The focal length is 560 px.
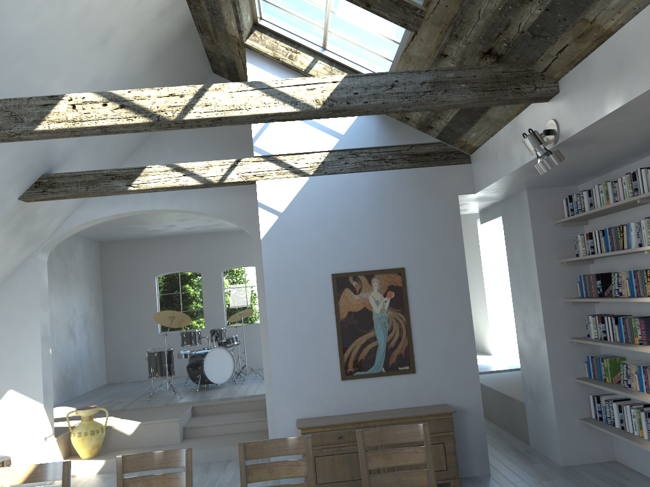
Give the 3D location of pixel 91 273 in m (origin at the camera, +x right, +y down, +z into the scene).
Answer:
(-4.68, 0.60, 11.26)

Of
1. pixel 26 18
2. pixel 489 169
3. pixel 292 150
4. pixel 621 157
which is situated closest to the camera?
pixel 26 18

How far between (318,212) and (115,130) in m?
2.35

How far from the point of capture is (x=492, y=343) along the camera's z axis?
10432 mm

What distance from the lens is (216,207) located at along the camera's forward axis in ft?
22.6

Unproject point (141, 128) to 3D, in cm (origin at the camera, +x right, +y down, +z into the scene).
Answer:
(-123, -77, 378)

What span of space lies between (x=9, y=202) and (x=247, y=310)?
202 inches

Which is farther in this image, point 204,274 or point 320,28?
point 204,274

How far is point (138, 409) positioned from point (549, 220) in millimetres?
6216

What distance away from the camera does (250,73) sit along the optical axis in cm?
577

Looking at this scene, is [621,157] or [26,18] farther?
[621,157]

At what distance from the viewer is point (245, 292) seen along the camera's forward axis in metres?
12.0

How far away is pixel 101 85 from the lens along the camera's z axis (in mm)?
5278

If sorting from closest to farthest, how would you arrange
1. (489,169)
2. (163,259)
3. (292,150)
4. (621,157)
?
(621,157) → (489,169) → (292,150) → (163,259)

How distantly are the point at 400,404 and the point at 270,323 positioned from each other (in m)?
1.50

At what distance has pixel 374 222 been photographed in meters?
5.68

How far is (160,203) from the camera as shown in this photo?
22.5 feet

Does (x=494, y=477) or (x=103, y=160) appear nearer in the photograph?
(x=494, y=477)

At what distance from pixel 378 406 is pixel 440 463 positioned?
0.77 metres

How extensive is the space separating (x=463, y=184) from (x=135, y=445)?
17.2 ft

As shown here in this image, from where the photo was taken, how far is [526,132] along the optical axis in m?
4.42

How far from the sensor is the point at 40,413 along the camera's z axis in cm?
656

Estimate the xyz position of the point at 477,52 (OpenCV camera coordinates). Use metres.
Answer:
(1.07, -1.34, 3.95)
